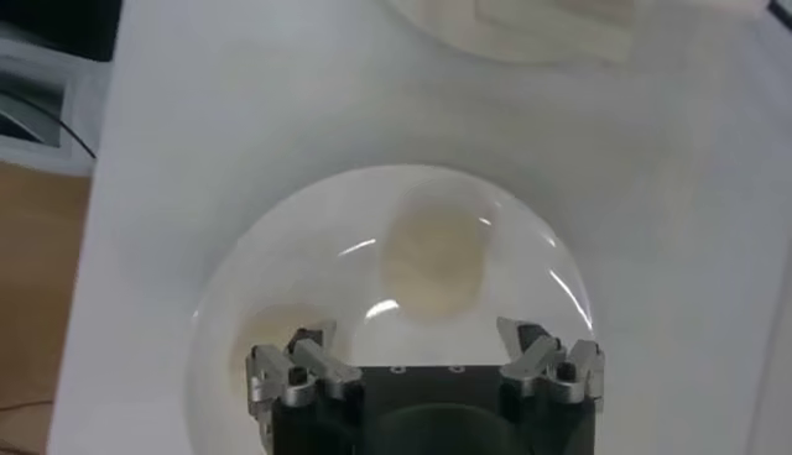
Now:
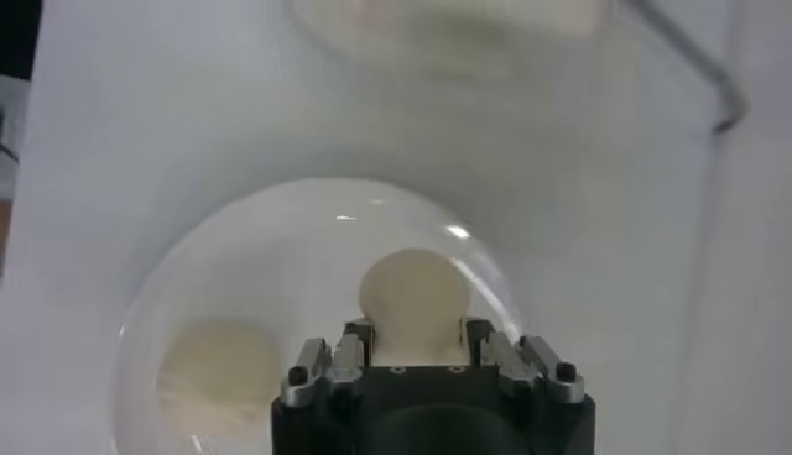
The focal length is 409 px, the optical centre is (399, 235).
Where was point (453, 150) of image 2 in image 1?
[526, 136]
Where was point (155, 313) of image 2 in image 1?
[226, 299]
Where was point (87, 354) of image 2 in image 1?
[159, 337]
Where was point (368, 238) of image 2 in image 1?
[438, 226]
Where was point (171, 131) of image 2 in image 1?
[241, 114]
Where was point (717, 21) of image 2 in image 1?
out of view
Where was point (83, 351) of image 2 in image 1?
[155, 334]
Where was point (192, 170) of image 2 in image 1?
[261, 153]
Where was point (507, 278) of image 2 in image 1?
[578, 272]
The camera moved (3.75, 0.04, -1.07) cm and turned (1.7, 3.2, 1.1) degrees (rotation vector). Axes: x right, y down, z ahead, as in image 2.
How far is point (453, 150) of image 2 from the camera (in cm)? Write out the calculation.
Same point in image 1: (526, 136)
Lens distortion: small
Without the rotation = (526, 136) rotated by (-1.7, -3.2, -1.1) degrees = (499, 148)
Parallax in x = 499 − 453 = 46 px
Pixels from centre = 499 − 399 = 100 px
Depth = (focal length × move right − pixels from centre × move ahead) / parallax = (409 × 3.75 − 100 × (-1.07)) / 46 = (1533.75 − (-107)) / 46 = 1640.75 / 46 = 35.7 cm
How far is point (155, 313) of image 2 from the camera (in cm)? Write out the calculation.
Same point in image 1: (226, 299)
Lens distortion: small
Without the rotation = (226, 299) rotated by (-1.7, -3.2, -1.1) degrees = (199, 317)
Parallax in x = 199 − 155 = 44 px
Pixels from centre = 199 − 399 = -200 px
Depth = (focal length × move right − pixels from centre × move ahead) / parallax = (409 × 3.75 − (-200) × (-1.07)) / 44 = (1533.75 − 214) / 44 = 1319.75 / 44 = 30.0 cm
